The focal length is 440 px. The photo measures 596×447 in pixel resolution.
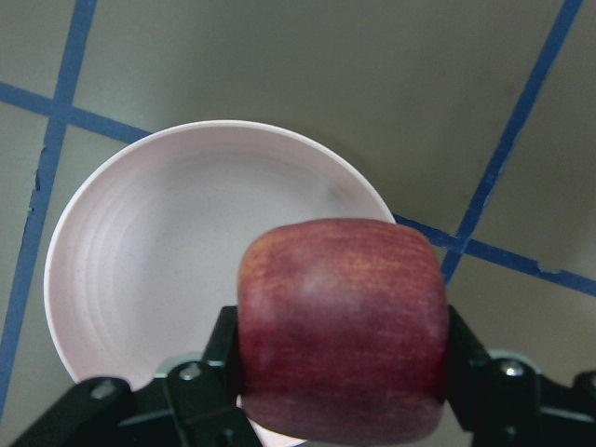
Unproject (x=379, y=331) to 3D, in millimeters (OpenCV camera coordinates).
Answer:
(20, 30, 120)

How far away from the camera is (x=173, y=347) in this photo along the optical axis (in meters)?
0.265

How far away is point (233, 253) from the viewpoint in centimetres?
25.5

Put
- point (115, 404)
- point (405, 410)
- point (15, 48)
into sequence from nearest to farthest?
1. point (115, 404)
2. point (405, 410)
3. point (15, 48)

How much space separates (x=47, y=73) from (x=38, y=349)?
16.4 centimetres

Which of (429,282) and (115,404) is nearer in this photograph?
(115,404)

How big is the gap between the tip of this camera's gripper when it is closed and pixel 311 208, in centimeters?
9.9

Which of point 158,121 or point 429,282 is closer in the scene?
point 429,282

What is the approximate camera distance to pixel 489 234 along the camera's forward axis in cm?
26.5

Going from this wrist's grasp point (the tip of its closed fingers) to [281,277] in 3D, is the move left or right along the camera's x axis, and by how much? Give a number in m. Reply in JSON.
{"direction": "left", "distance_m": 0.018}

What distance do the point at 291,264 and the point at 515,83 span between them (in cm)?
18.8

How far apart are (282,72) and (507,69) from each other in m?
0.124

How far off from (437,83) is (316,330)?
0.575 ft

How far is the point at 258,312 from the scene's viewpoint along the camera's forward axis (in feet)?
0.414

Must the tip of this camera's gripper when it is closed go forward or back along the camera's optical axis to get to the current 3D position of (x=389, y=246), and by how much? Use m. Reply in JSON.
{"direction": "back", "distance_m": 0.023}

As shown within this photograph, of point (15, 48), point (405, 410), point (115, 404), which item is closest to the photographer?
point (115, 404)

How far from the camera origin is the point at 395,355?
119mm

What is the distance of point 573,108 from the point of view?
0.815 ft

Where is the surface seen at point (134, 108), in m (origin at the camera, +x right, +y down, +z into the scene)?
(-0.092, -0.061, 0.235)

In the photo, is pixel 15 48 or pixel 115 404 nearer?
pixel 115 404

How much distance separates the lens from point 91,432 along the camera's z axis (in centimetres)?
9.0

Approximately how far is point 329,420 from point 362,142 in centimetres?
16.2

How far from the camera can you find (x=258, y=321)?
0.125 metres

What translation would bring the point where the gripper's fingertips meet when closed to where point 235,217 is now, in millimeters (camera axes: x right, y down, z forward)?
(-52, -41, 90)

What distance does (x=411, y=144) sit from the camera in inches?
9.77

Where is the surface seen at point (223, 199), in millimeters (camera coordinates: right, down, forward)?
(-47, -12, 246)

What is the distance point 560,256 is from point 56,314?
29.7 cm
